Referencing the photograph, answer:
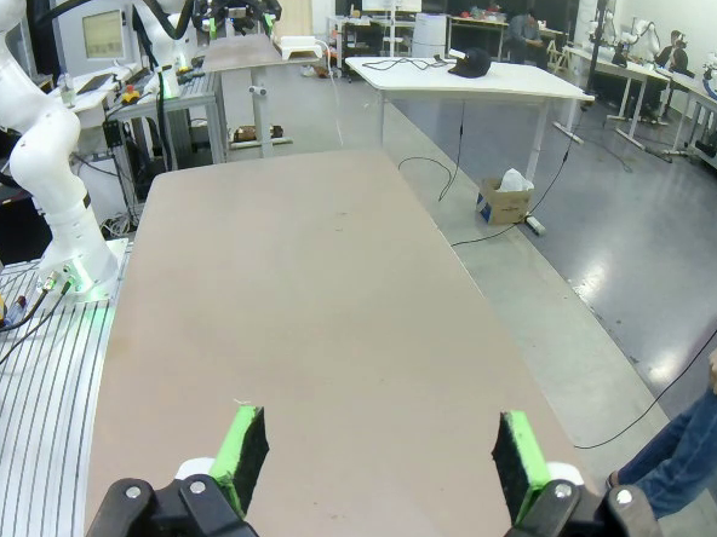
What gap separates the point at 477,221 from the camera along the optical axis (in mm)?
2470

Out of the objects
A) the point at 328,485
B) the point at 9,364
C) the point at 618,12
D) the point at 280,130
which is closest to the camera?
the point at 328,485

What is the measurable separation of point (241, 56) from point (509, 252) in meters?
1.884

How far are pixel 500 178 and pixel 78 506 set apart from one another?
2.486 metres

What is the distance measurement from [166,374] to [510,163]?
3.109 m

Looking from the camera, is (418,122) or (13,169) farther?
(418,122)

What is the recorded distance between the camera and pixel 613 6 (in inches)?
184.93

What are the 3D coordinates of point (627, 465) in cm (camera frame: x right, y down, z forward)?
(94.1, 67.2, 119.5)

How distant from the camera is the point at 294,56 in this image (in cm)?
212.0

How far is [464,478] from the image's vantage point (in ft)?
1.468

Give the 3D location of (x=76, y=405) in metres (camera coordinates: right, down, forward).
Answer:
(-0.518, 0.248, 0.653)

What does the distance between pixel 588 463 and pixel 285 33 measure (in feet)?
8.346

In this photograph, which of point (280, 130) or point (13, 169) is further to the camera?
point (280, 130)

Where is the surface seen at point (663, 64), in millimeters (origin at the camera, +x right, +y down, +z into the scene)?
(3690, -2517, 3942)

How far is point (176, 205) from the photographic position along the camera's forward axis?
91.7 centimetres

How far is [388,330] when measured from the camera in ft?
2.069

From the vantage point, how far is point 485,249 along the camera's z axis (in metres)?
2.316

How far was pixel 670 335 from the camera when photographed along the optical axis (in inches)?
72.14

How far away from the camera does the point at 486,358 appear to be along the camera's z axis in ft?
1.929

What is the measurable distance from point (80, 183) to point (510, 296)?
184.8 centimetres

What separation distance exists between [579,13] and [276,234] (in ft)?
21.495

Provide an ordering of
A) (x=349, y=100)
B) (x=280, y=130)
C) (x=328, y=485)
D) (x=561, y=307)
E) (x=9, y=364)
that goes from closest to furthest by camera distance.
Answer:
(x=328, y=485)
(x=9, y=364)
(x=561, y=307)
(x=280, y=130)
(x=349, y=100)

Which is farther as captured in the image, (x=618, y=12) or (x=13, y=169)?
(x=618, y=12)
